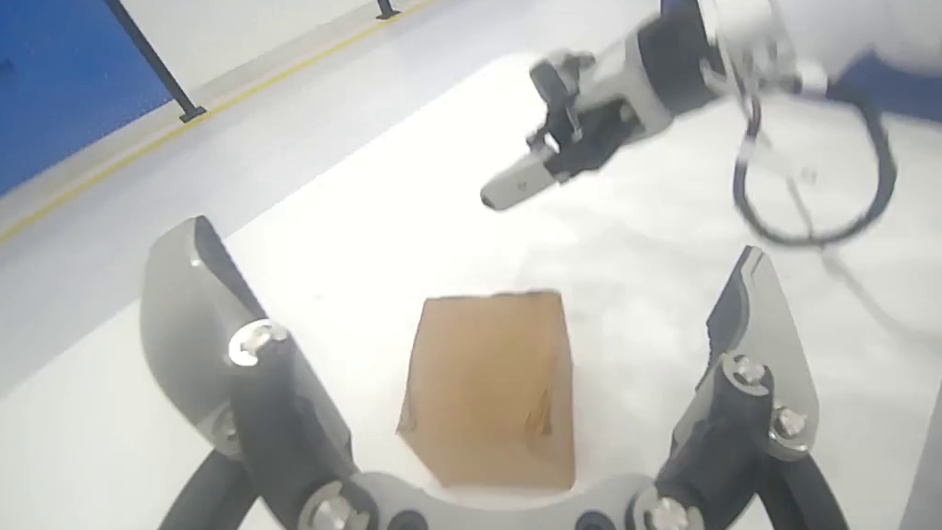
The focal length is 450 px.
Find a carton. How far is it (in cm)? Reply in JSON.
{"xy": [487, 385], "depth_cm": 21.4}
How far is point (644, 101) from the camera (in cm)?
22.5
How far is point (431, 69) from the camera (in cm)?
232.8
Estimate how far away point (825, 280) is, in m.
0.311
